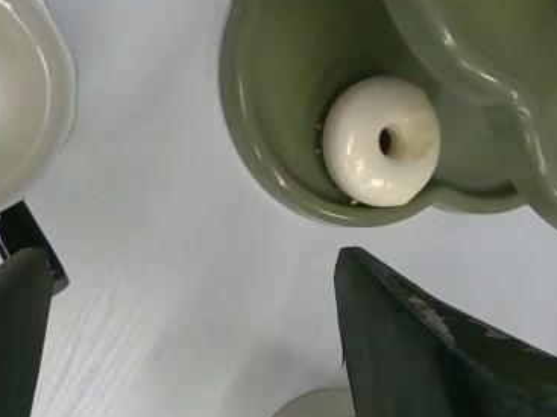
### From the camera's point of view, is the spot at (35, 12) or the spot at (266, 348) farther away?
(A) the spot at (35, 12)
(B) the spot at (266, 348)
B

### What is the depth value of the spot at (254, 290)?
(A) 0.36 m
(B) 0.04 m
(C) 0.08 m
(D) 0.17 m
A

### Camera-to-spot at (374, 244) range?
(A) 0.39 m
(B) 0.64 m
A

